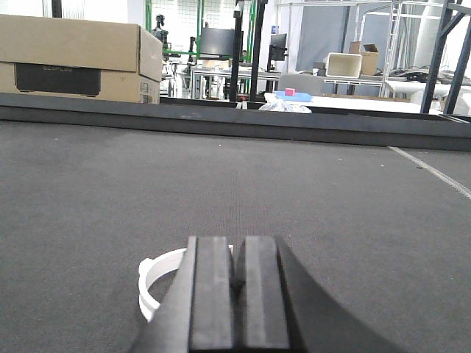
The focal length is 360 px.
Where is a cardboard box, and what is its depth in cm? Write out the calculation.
Location: (51, 56)
Edge pixels: (77, 97), (83, 20)
Apparent span = √((83 − 77)² + (97 − 20)²) = 77 px
Physical span ≈ 21.3 cm
Depth = focal length × physical span / apparent span = 360 × 21.3 / 77 = 99.6 cm
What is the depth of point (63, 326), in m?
0.317
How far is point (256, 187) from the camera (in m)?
0.670
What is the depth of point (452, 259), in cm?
46.0
